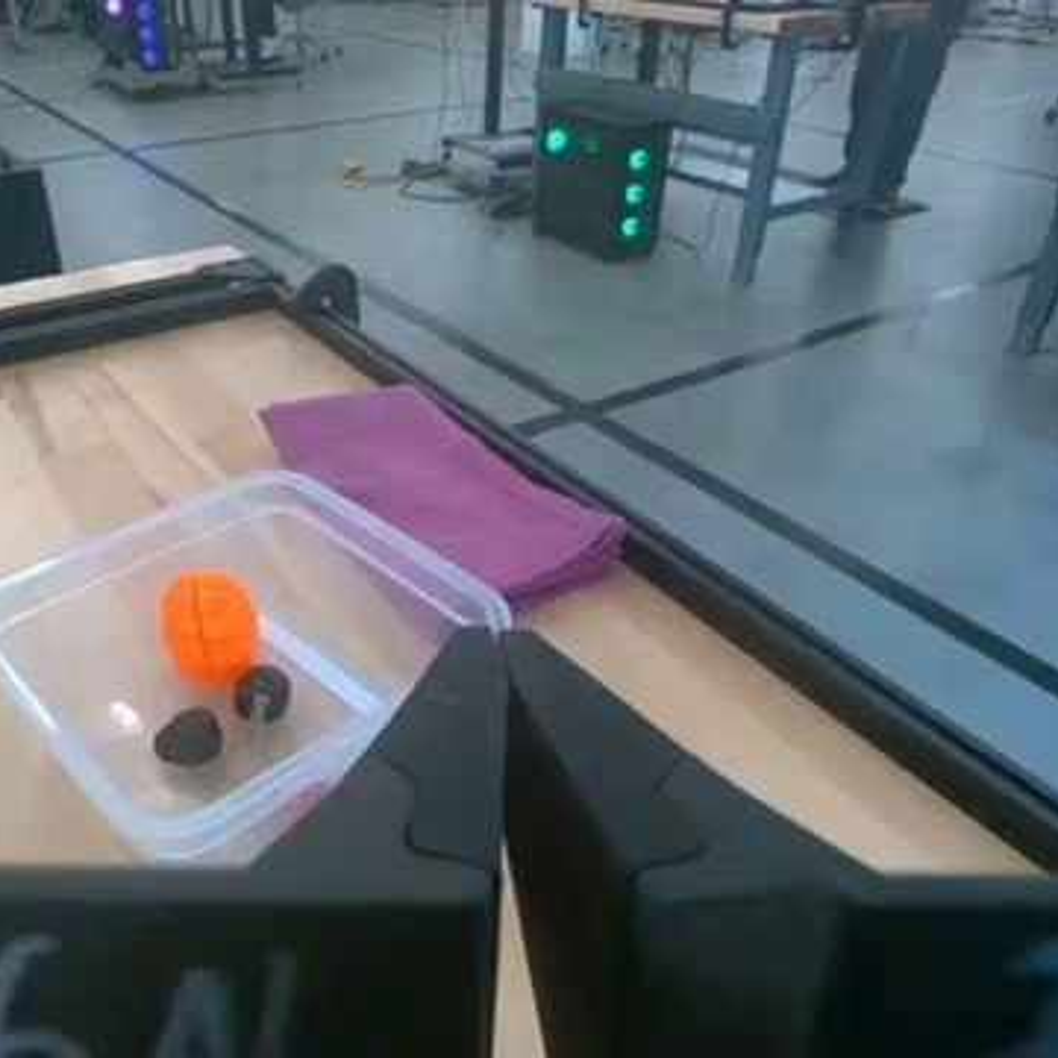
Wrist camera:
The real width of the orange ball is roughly 1.6 inches.
